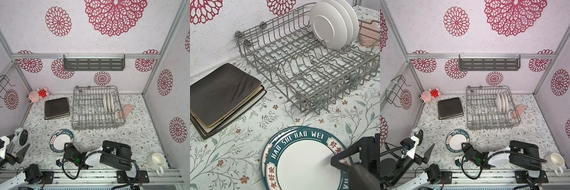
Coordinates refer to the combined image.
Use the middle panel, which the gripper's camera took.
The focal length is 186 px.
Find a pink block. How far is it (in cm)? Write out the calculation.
Pixel: (368, 35)
Edges: (369, 19), (369, 46)
Size in the image = 46 - 19 = 27 px
Actual size ~ 10.1 cm
Depth = focal length * actual size / size in the image = 186 * 10.1 / 27 = 69.6 cm
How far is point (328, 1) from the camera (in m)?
0.650
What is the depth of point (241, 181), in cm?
41.7
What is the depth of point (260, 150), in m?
0.465
